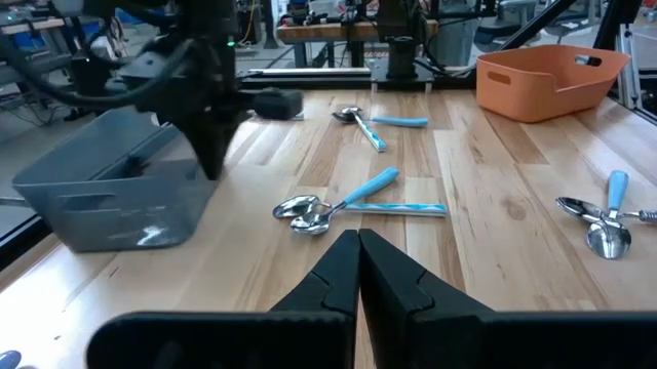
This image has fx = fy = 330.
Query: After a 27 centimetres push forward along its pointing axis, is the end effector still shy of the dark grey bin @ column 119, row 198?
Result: No
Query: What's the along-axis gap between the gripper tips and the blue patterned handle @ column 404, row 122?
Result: Roughly 42.7 centimetres
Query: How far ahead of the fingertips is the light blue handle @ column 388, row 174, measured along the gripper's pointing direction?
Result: Roughly 27.0 centimetres
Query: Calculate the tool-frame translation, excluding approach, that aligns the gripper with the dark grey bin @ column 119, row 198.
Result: Left by 18.4 centimetres and down by 4.6 centimetres
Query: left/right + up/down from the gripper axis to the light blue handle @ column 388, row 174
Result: Right by 5.6 centimetres and down by 6.2 centimetres
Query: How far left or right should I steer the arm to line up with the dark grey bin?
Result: Left by 18.4 centimetres
